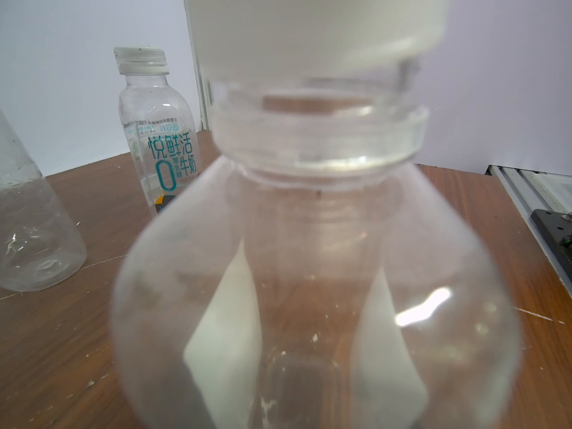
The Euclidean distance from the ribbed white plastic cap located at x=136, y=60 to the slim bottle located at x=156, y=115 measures 1.5 inches.
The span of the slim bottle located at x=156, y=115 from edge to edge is 2.5 inches.
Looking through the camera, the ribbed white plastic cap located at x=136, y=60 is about 7.8 inches away.
